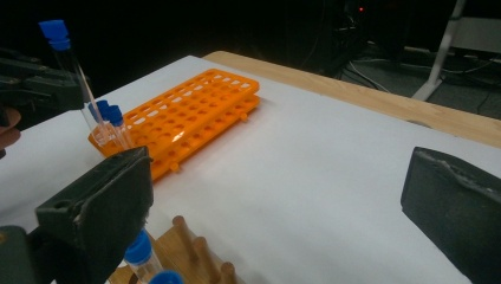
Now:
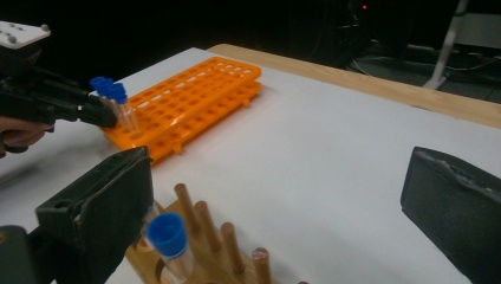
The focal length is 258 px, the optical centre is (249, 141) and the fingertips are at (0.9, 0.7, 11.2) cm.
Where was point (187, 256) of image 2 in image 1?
out of view
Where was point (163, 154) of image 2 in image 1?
[160, 173]
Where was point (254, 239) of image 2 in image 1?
[254, 267]
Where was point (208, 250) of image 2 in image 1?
[207, 280]
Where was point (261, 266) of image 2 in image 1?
out of view
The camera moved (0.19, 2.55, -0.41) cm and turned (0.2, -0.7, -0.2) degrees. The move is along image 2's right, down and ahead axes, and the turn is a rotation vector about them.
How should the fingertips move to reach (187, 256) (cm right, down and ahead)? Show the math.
In image 1: out of view, so can't triangulate
Depth by eye ≈ 13.1 cm
Right of the camera = (x − centre x) × depth ÷ focal length = (187 − 249) × 13.1 ÷ 258 = -3.1 cm
Down from the camera = (y − centre y) × depth ÷ focal length = (256 − 141) × 13.1 ÷ 258 = 5.8 cm
Offset = (right, down, depth) − fingertips = (-3.1, 5.8, 13.1) − (0.9, 0.7, 11.2) = (-4.0, 5.1, 1.9) cm
Between the fingers? no
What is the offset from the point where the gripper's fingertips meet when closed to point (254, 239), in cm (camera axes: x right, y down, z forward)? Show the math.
In image 1: (254, 267)
Lens distortion: small
Without the rotation = (254, 267) rotated by (-0.2, 0.7, 0.2) degrees = (257, 268)
Shift in y = 268 − 239 = 29 px
Pixels from centre = 268 − 141 = 127 px
Depth = (focal length × move down − pixels from centre × move ahead) ÷ shift = (258 × 2.55 − 127 × (-0.41)) ÷ 29 = (657.9 − (-52.07)) ÷ 29 = 709.97 ÷ 29 = 24.5 cm
Right of the camera = (x − centre x) × depth ÷ focal length = (254 − 249) × 24.5 ÷ 258 = 0.5 cm
Down from the camera = (y − centre y) × depth ÷ focal length = (239 − 141) × 24.5 ÷ 258 = 9.3 cm
Offset = (right, down, depth) − fingertips = (0.5, 9.3, 24.5) − (0.9, 0.7, 11.2) = (-0.4, 8.6, 13.3) cm
Between the fingers? no
